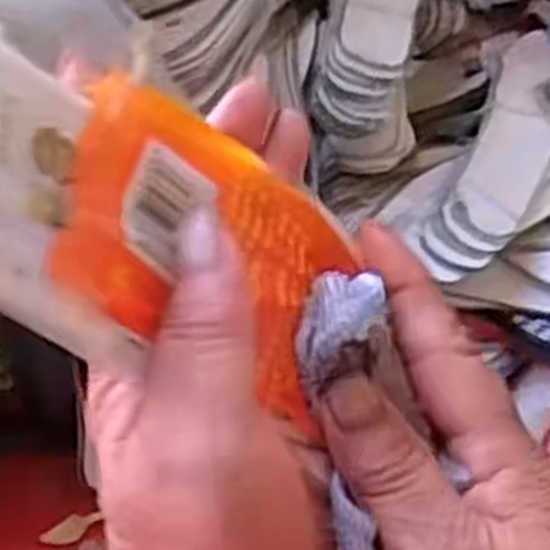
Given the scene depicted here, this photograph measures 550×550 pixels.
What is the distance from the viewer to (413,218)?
80.6 centimetres

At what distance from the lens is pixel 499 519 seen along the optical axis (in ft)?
0.884

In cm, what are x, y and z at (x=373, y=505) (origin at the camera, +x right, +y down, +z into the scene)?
(2.5, 5.8, 27.0)

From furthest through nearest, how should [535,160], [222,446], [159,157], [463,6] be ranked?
[463,6], [535,160], [159,157], [222,446]

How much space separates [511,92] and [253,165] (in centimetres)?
61.9

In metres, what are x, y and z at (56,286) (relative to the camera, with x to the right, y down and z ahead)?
(-0.047, 0.002, 0.230)

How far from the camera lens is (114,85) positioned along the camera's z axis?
0.251 m

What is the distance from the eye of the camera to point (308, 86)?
2.732ft

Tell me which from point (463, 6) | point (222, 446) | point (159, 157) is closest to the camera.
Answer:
point (222, 446)

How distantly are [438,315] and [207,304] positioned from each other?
7.4 centimetres

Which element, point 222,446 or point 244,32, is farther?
point 244,32

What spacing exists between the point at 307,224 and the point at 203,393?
0.259 ft

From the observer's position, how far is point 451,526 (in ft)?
0.866

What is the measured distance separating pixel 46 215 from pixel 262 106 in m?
0.088

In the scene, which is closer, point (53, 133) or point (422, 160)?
point (53, 133)

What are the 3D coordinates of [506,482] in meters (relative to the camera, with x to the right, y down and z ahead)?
(0.059, 0.053, 0.278)

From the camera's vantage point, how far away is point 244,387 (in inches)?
9.48

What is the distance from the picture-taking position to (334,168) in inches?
33.85

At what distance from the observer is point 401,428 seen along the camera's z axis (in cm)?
27.8

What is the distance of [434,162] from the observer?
34.63 inches

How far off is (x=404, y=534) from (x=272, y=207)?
91mm

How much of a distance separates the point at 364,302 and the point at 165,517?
0.075 metres
